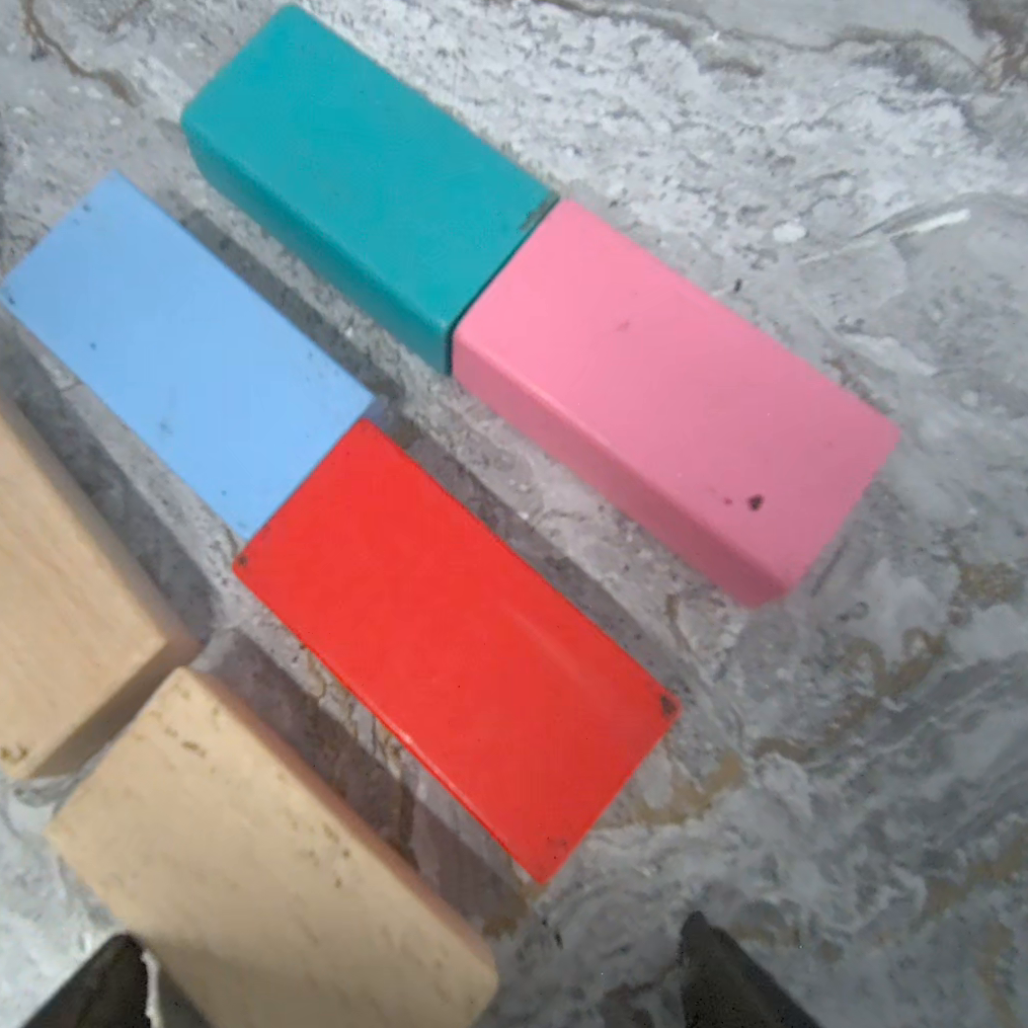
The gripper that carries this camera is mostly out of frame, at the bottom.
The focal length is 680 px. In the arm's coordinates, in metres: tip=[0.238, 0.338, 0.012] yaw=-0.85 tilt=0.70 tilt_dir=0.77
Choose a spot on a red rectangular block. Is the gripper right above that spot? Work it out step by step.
Red rectangular block: pixel (520, 704)
Where the gripper would land: (423, 974)
Gap right in the image ≈ 0.013 m
Gap up in the image ≈ 0.034 m
Image right, in the arm's axes = (cos(yaw), sin(yaw)) = (cos(-0.85), sin(-0.85)) = (0.660, -0.751)
Image up, in the arm's axes = (-sin(yaw), cos(yaw)) = (0.751, 0.660)
Move = gap right · image right + gap up · image up = 0.013 · (0.660, -0.751) + 0.034 · (0.751, 0.660) = (0.034, 0.013) m
New position = tip + move = (0.238, 0.338) + (0.034, 0.013) = (0.272, 0.351) m
Distance to move = √(0.034² + 0.013²) = 0.036 m
Lined up (within 0.02 m)? 0.036 ≥ 0.02, so no
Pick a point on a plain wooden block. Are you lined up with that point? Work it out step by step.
Plain wooden block: pixel (47, 628)
Where the gripper would land: (423, 974)
Gap right in the image ≈ -0.055 m
Gap up in the image ≈ 0.044 m
Image right, in the arm's axes = (cos(yaw), sin(yaw)) = (cos(-0.85), sin(-0.85)) = (0.660, -0.751)
Image up, in the arm's axes = (-sin(yaw), cos(yaw)) = (0.751, 0.660)
Move = gap right · image right + gap up · image up = -0.055 · (0.660, -0.751) + 0.044 · (0.751, 0.660) = (-0.003, 0.070) m
New position = tip + move = (0.238, 0.338) + (-0.003, 0.070) = (0.235, 0.408) m
Distance to move = √((-0.003)² + 0.070²) = 0.070 m
Lined up (within 0.02 m)? 0.070 ≥ 0.02, so no
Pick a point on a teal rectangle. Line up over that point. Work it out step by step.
Teal rectangle: pixel (384, 192)
Where the gripper would land: (423, 974)
Gap right in the image ≈ -0.007 m
Gap up in the image ≈ 0.109 m
Image right, in the arm's axes = (cos(yaw), sin(yaw)) = (cos(-0.85), sin(-0.85)) = (0.660, -0.751)
Image up, in the arm's axes = (-sin(yaw), cos(yaw)) = (0.751, 0.660)
Move = gap right · image right + gap up · image up = -0.007 · (0.660, -0.751) + 0.109 · (0.751, 0.660) = (0.077, 0.077) m
New position = tip + move = (0.238, 0.338) + (0.077, 0.077) = (0.315, 0.415) m
Distance to move = √(0.077² + 0.077²) = 0.109 m
Lined up before moving (within 0.02 m)? 0.109 ≥ 0.02, so no
